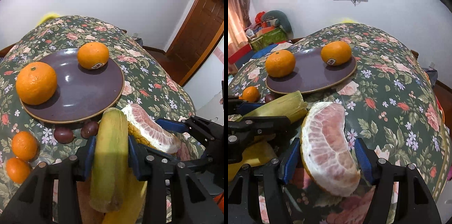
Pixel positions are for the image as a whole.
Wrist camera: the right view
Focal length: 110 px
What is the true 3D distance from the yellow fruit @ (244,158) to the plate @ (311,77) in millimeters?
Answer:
173
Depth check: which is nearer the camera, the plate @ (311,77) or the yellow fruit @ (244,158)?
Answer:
yellow fruit
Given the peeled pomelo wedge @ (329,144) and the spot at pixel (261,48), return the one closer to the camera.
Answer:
peeled pomelo wedge @ (329,144)
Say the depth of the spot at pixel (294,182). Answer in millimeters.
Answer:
86
